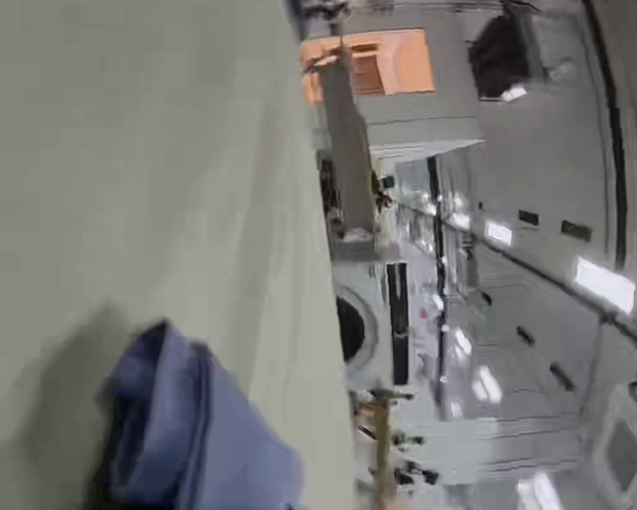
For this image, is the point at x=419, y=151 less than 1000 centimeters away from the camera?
yep
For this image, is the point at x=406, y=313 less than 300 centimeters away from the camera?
yep
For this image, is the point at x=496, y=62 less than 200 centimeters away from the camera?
nope
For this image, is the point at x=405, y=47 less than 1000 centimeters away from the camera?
yep
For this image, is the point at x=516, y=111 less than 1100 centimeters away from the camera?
yep
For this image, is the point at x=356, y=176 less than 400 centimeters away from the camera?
yep
